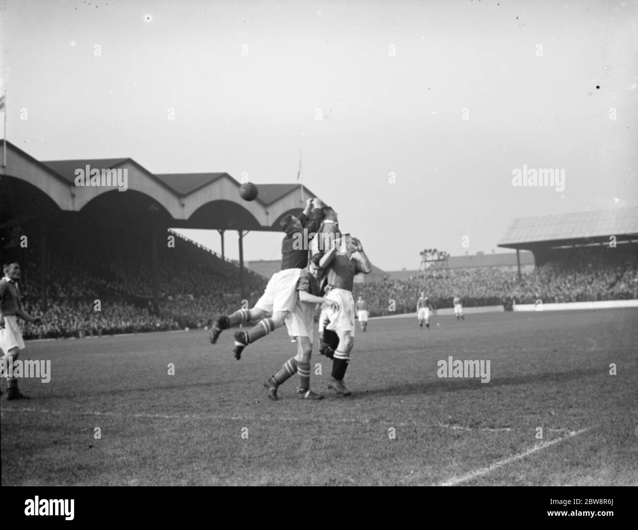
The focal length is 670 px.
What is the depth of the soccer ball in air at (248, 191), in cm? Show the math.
Edge pixels: (248, 182), (248, 201)
Real size ≈ 28.3 cm
Size in the image = 201 - 182 = 19 px
Distance = focal length × real size / size in the image = 670 × 28.3 / 19 = 997.9 cm
